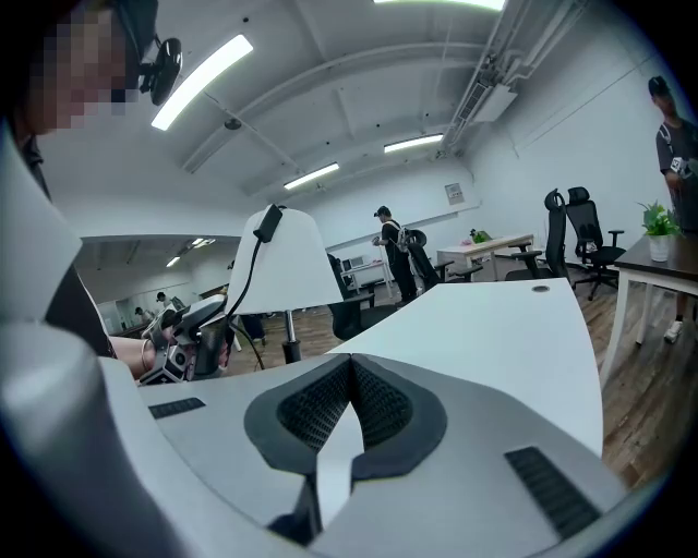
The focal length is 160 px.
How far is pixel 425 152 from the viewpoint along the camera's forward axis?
3.398 metres

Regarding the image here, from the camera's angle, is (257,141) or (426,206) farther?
(426,206)

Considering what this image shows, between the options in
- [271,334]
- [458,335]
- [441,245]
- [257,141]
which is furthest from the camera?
[441,245]

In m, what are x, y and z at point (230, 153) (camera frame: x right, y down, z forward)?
(-2.184, -2.211, 2.240)

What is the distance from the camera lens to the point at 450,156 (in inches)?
136.43

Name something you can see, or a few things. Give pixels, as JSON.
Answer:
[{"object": "lamp", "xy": [286, 267]}]

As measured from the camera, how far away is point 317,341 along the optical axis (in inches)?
89.22

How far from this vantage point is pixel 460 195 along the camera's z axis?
3.626 meters

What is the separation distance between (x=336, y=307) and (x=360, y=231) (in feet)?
10.781

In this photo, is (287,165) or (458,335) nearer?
(458,335)

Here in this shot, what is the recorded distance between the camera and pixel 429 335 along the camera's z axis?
1.375 ft

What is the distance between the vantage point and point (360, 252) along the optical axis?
4423 mm

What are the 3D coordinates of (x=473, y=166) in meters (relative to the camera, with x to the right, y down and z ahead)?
(3.118, -2.715, 3.165)

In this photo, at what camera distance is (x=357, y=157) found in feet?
11.471

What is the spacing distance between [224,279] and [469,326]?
21.277 ft

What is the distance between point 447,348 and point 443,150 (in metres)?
4.934

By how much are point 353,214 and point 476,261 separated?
3.470 metres

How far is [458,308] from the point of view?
49.7cm
